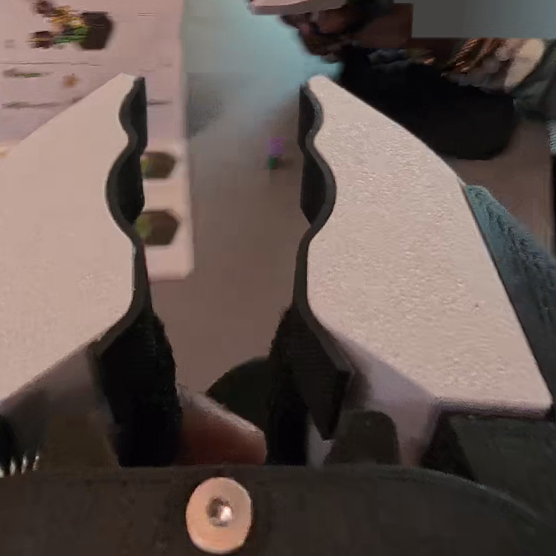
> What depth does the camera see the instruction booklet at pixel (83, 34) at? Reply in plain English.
Close to 31.6 cm.
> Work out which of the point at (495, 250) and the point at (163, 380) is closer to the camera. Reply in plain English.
Should be the point at (495, 250).
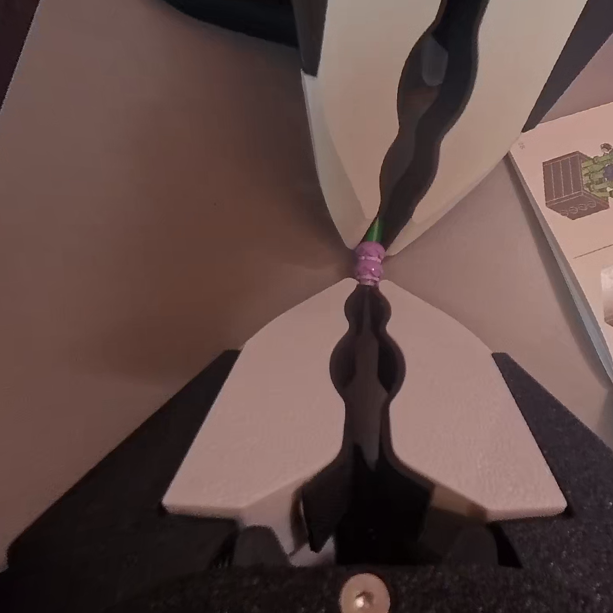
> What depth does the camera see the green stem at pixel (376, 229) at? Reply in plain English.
Close to 13.8 cm.
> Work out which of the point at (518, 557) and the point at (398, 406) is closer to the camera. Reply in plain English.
Should be the point at (518, 557).
